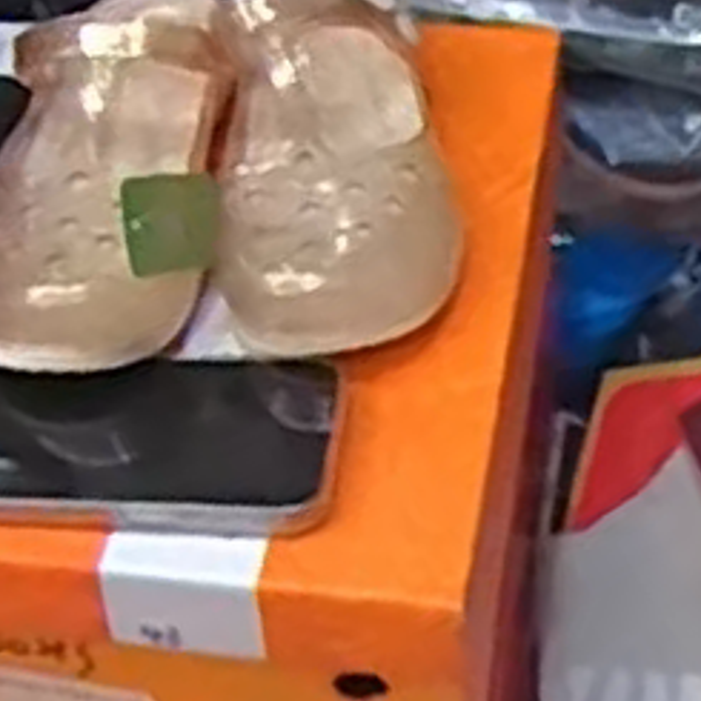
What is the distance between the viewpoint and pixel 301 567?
540 millimetres

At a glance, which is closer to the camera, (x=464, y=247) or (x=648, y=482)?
(x=464, y=247)

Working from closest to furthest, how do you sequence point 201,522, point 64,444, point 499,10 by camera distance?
point 201,522 → point 64,444 → point 499,10

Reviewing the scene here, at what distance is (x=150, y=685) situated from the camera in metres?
0.59

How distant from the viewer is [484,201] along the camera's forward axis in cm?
65.8

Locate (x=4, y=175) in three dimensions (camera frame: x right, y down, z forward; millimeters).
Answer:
(-129, -65, 614)

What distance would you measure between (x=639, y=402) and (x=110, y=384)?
32.1 cm

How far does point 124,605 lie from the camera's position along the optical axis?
0.56 m

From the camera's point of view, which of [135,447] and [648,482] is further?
[648,482]

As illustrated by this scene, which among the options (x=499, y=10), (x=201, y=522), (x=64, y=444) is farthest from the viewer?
(x=499, y=10)

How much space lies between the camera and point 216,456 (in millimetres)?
624

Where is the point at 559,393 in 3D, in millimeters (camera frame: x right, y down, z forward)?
(110, 22, 879)

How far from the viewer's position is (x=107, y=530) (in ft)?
1.81

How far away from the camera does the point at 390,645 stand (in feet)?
1.79

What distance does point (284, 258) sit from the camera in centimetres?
57.8

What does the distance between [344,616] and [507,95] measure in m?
0.27

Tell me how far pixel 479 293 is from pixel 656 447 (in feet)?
0.64

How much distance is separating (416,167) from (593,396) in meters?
0.30

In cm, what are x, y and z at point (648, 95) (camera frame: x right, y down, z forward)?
(14.2, -12.1, 78.4)

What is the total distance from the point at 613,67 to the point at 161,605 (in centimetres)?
36.1

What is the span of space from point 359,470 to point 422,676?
7.0 centimetres

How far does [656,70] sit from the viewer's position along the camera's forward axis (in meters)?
0.77
